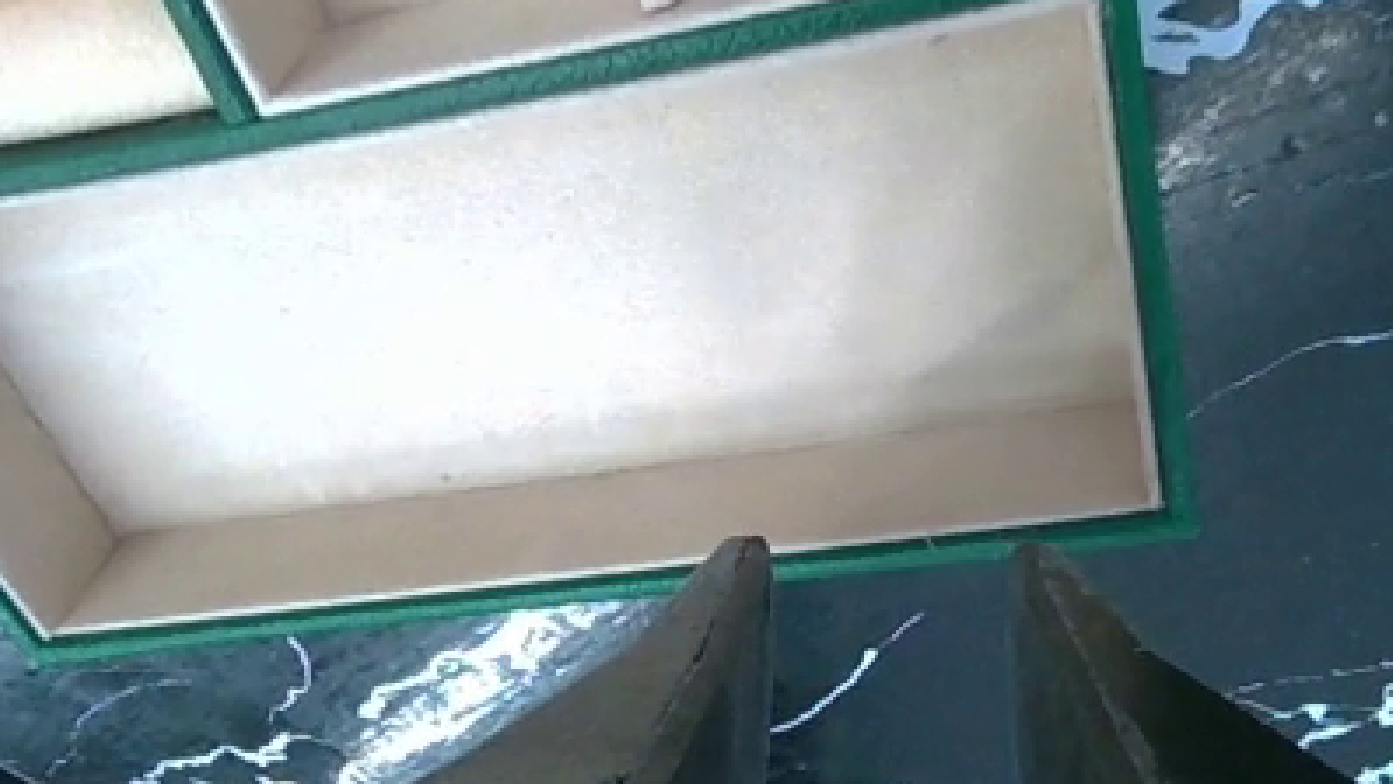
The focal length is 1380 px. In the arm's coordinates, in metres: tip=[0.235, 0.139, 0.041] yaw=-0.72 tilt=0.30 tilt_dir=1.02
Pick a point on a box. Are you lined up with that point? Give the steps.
Box: at (666, 183)
Spot straight below the gripper: (901, 408)
Gap right in the picture ≈ -0.027 m
Gap up in the picture ≈ 0.031 m
Picture right, in the arm's axes = (cos(yaw), sin(yaw)) = (cos(-0.72), sin(-0.72)) = (0.752, -0.659)
Picture up, in the arm's axes = (-sin(yaw), cos(yaw)) = (0.659, 0.752)
Move = gap right × picture right + gap up × picture up = -0.027 × (0.752, -0.659) + 0.031 × (0.659, 0.752) = (0.000, 0.041) m
Goal = tip + move = (0.235, 0.139) + (0.000, 0.041) = (0.235, 0.180) m
Length of the move = √(0.000² + 0.041²) = 0.041 m
Lined up (within 0.02 m)? 0.041 ≥ 0.02, so no
